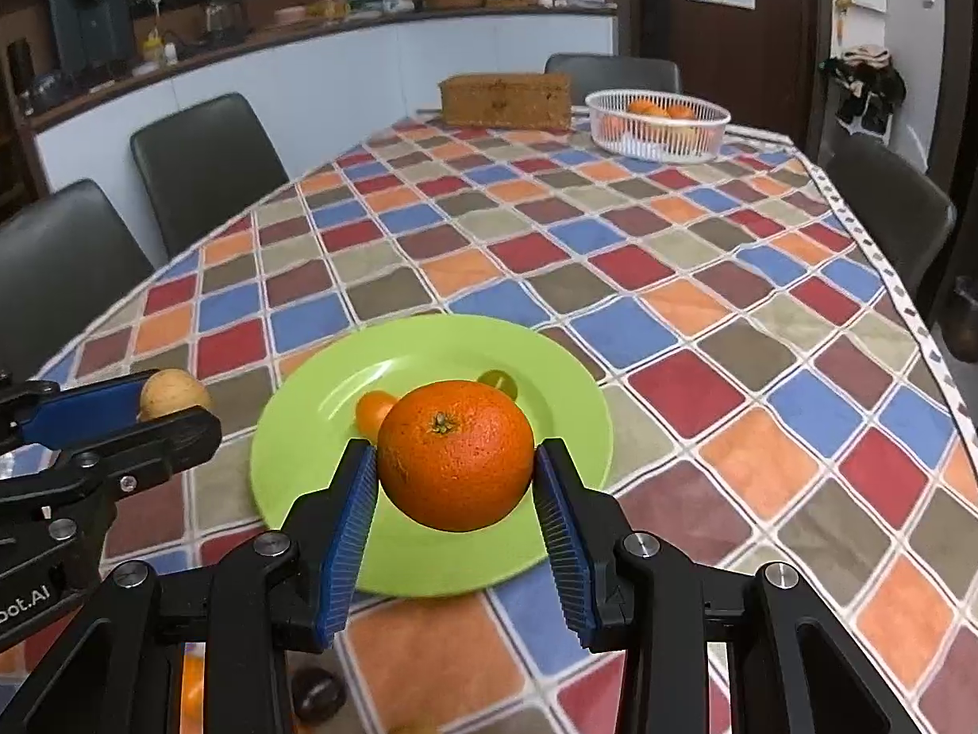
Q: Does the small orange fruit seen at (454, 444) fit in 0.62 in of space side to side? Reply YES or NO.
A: NO
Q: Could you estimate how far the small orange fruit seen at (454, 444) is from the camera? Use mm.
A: Approximately 107 mm
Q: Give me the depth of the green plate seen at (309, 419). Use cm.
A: Approximately 30.7 cm
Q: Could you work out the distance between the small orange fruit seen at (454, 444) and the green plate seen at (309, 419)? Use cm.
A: Approximately 22.5 cm
